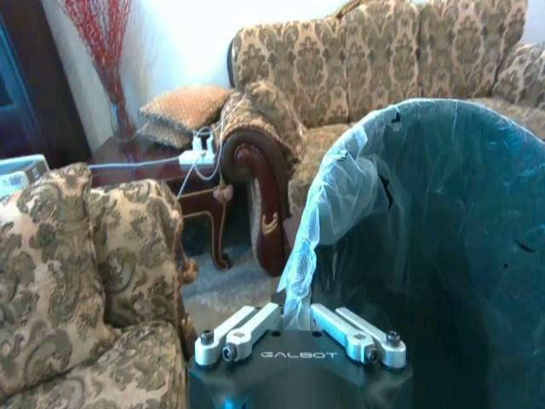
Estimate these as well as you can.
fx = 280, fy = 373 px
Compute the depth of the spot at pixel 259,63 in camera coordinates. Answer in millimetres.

1729 millimetres

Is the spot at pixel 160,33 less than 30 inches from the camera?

no

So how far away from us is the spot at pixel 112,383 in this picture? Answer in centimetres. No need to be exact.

65 centimetres

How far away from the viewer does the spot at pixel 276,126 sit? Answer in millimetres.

1433 millimetres

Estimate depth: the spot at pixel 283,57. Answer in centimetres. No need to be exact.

174 centimetres

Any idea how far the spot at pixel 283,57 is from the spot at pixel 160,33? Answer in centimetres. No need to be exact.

86 centimetres

